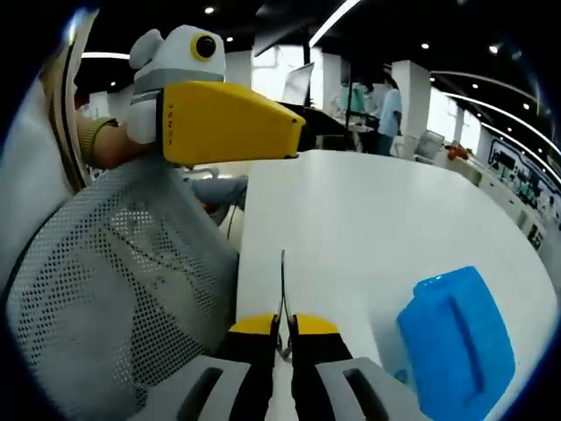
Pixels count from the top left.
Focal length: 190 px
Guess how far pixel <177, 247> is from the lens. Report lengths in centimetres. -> Around 14.2 cm.
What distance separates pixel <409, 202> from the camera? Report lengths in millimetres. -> Around 348 mm.
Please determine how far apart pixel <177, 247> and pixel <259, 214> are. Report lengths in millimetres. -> Around 166 mm.
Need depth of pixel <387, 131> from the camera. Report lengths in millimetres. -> Around 1637 mm.
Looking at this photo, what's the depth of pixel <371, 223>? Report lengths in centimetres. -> Around 28.2 cm.
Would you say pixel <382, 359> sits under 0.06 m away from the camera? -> No.
